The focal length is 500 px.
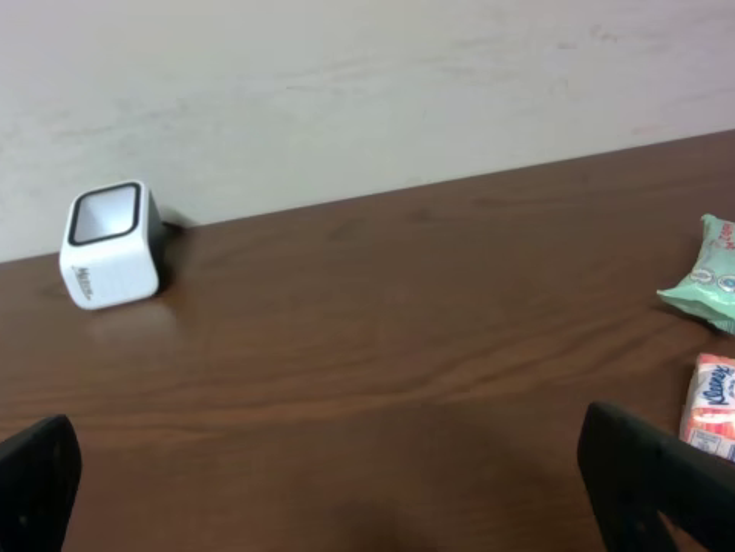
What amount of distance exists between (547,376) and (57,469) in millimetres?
305

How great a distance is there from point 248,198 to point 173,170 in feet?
0.310

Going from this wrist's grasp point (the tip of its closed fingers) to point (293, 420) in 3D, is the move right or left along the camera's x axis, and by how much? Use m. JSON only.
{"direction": "left", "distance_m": 0.040}

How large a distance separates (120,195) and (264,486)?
1.171ft

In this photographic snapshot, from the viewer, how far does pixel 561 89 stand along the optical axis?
0.583 m

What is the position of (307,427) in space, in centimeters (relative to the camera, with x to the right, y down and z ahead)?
(-4.0, 9.7, 31.8)

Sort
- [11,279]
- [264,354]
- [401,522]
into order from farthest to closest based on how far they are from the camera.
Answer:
[11,279] > [264,354] > [401,522]

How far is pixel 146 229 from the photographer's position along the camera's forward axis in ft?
1.521

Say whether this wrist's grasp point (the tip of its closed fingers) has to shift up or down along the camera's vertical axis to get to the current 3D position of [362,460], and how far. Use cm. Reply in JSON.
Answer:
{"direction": "down", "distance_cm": 7.4}

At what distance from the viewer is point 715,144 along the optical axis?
0.608m

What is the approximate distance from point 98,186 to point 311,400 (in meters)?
0.416

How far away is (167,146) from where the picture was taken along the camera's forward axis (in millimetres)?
556

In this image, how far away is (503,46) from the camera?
0.550 meters

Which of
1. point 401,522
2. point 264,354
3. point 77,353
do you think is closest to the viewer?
point 401,522

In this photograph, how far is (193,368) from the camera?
381 millimetres

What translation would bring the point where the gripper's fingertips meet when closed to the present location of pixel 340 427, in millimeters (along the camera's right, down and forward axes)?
(-8, 61, 221)

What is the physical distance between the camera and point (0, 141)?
20.80 inches

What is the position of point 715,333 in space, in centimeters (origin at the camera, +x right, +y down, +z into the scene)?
(22.8, 3.8, 34.8)

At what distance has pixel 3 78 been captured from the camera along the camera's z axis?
0.495 m

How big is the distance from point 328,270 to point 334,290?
3.6 centimetres

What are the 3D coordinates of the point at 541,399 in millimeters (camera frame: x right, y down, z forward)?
(106, 76, 318)

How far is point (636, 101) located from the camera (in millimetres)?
603

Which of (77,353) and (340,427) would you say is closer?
(340,427)

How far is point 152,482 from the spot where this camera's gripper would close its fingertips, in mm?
254

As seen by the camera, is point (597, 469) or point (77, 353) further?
point (77, 353)

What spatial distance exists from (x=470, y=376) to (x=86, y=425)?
27.6cm

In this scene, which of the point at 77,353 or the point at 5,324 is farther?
the point at 5,324
